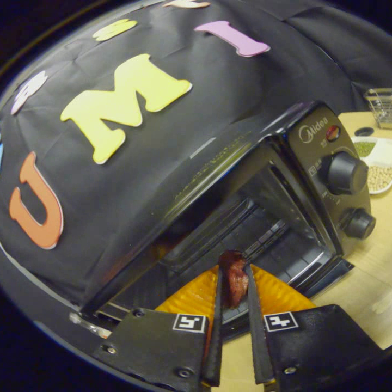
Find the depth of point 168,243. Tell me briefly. Looks like 10.1 cm.
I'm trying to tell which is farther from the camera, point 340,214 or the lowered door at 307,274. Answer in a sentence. The lowered door at 307,274 is more distant.
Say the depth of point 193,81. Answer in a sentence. It's 43.2 cm away.
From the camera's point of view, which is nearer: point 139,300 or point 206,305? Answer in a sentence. That's point 206,305.
